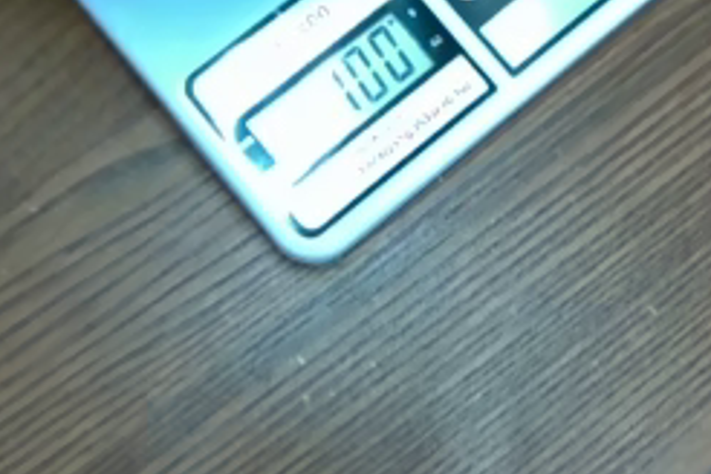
Give your best guess for how wide the display seen at (380, 62) is. Tell me briefly.
Probably around 21 millimetres.
Check the length of the display seen at (380, 62). Tell me briefly.
Around 52 millimetres long.
Estimate the camera's range to the scale. Tell me briefly.
261 millimetres or so.
